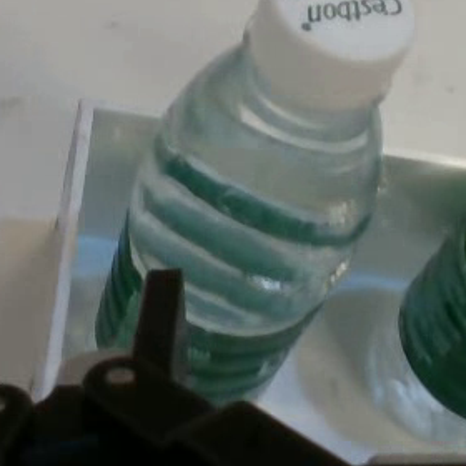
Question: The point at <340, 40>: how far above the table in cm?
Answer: 19.0 cm

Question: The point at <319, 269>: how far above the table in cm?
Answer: 12.3 cm

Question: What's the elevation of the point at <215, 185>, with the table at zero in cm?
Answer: 14.1 cm

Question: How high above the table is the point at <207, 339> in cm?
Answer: 9.1 cm

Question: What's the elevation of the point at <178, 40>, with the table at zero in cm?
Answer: 0.0 cm

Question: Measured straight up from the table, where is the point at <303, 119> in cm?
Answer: 16.7 cm

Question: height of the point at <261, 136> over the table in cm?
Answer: 15.8 cm

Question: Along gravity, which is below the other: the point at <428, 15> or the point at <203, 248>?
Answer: the point at <428, 15>

